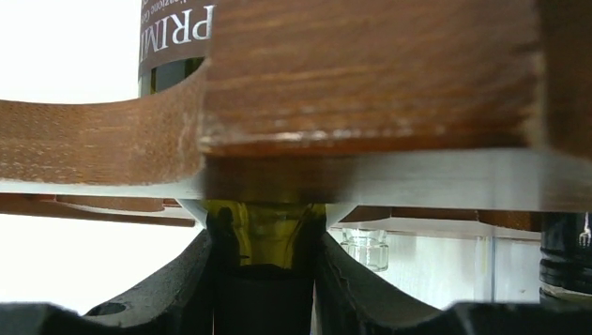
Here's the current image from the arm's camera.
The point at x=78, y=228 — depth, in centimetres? roughly 38.9 centimetres
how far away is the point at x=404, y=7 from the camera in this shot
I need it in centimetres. roughly 3.9 centimetres
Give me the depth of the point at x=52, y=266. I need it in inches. roughly 15.5 inches
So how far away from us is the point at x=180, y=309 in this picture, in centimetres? roughly 7.2 centimetres
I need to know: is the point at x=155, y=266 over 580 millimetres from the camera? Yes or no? no
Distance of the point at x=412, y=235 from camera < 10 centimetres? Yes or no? no
